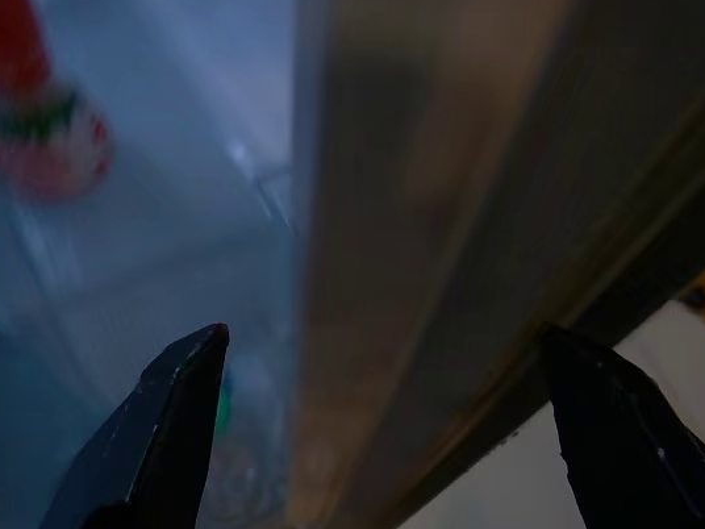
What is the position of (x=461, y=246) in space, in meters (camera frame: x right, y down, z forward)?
(0.018, -0.003, 0.089)

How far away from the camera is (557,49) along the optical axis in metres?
0.071

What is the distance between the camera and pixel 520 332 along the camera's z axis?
4.07 inches

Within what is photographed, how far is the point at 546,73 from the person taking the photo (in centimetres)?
7.3

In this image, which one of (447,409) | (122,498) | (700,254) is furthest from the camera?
(447,409)

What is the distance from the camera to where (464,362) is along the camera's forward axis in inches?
4.48

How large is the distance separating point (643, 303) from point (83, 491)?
3.74 inches

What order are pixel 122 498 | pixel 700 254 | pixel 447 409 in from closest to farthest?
pixel 122 498, pixel 700 254, pixel 447 409

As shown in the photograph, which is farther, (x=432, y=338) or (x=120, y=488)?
(x=432, y=338)

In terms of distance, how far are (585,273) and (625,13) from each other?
41 millimetres

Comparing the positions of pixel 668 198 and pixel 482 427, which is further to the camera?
pixel 482 427

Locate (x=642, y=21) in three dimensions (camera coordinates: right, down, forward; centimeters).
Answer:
(3.7, -3.1, 6.8)

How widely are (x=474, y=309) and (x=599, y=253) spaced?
0.025 m

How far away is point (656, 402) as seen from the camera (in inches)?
3.11

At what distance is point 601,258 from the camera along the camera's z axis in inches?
3.45

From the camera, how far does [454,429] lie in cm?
13.9

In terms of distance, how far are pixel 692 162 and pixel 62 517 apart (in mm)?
95

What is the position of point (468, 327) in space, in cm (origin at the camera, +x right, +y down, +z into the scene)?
(2.3, 1.3, 10.5)

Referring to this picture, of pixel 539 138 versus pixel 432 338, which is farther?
pixel 432 338

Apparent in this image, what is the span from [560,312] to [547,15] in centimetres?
5.2

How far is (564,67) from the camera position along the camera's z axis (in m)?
0.073

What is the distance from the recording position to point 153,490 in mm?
67

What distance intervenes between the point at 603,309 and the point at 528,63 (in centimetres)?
4.9
